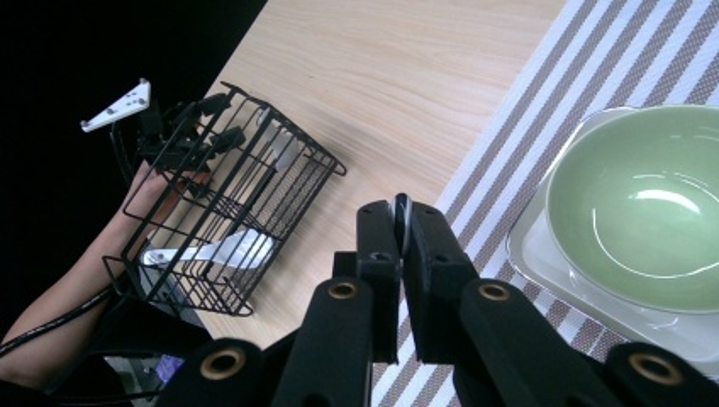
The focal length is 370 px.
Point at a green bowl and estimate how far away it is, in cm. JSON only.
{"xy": [633, 189], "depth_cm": 25.6}
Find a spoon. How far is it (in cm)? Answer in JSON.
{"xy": [243, 250], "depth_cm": 38.9}
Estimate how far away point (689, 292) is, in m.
0.213
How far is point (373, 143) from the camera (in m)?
0.415
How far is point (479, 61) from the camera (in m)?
0.380
